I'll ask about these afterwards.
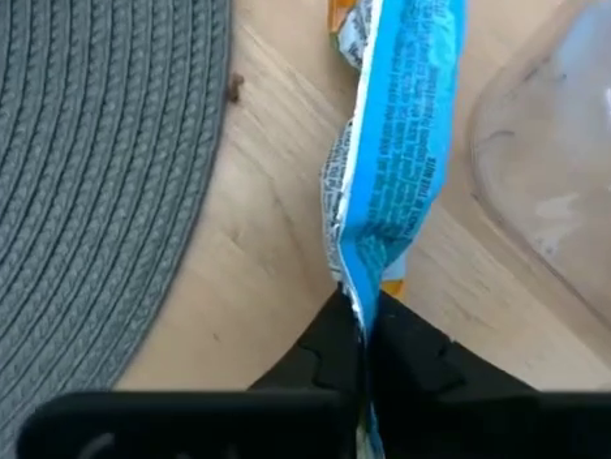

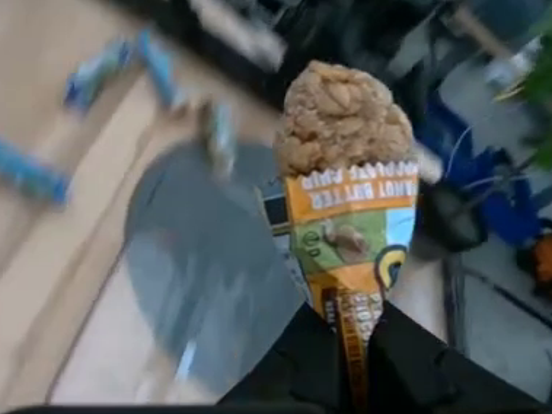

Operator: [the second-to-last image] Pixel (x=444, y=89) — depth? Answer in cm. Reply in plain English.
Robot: About 8.4 centimeters.
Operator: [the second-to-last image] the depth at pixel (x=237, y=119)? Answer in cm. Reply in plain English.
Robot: I'd say 11.5 centimeters.
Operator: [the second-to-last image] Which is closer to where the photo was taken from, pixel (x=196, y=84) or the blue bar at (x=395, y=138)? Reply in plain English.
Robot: The blue bar at (x=395, y=138) is in front.
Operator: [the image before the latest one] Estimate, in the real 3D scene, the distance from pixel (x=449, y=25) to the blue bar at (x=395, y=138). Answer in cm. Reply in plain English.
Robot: Estimated: 2.5 centimeters.
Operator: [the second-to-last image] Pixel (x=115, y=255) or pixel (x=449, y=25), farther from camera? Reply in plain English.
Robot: Farther: pixel (x=115, y=255)
